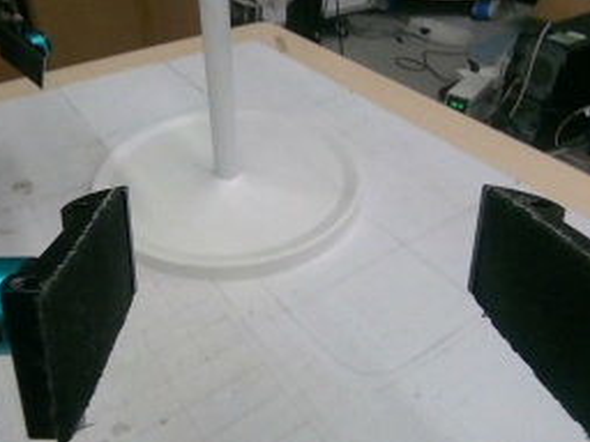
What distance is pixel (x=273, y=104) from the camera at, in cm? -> 50.7cm
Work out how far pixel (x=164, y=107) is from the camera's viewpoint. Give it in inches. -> 19.6in
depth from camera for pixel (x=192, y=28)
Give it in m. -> 1.957m
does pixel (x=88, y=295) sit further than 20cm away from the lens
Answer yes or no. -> no
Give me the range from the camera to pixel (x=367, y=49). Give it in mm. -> 2331mm
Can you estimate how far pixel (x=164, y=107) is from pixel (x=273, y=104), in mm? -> 111mm
